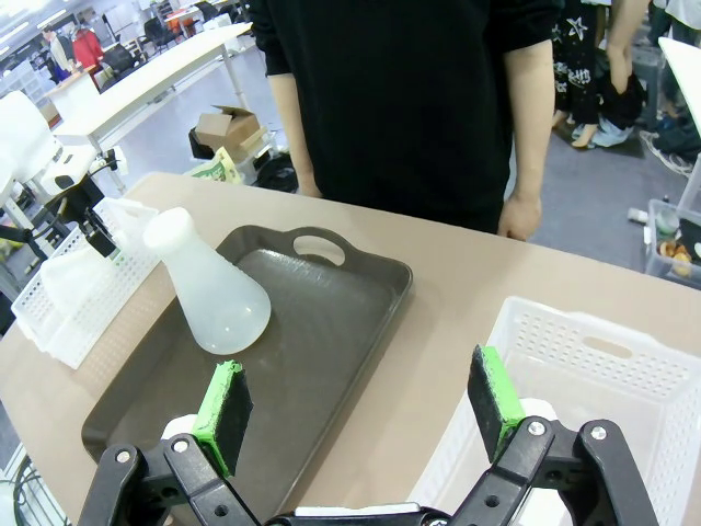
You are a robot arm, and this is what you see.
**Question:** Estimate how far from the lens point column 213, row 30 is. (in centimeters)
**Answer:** 197.7 centimeters.

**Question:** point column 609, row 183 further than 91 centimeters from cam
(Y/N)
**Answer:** Y.

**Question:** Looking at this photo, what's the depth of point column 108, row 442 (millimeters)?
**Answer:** 407 millimeters.

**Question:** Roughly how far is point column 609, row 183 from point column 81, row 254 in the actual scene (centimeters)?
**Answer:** 210.0 centimeters.

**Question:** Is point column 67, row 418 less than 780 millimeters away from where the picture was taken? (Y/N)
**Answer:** Y.

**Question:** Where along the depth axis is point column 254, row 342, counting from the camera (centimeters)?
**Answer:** 46.3 centimeters.

